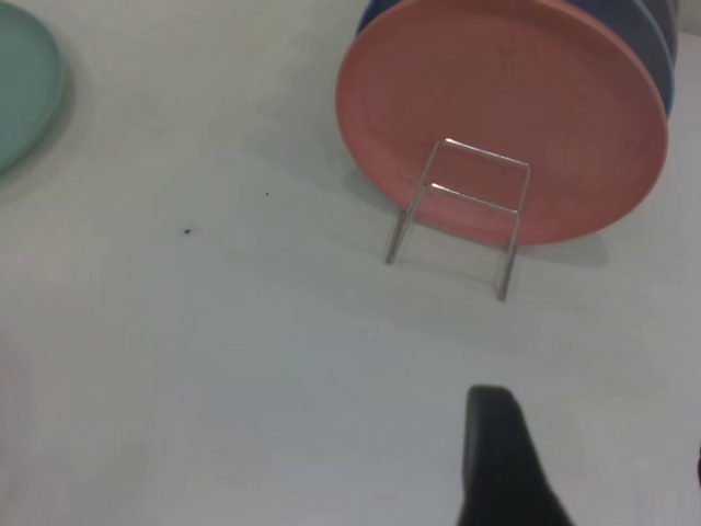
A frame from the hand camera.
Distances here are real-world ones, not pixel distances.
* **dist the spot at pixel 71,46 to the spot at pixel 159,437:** 35 centimetres
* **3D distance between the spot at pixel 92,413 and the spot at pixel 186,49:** 32 centimetres
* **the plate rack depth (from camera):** 47 centimetres
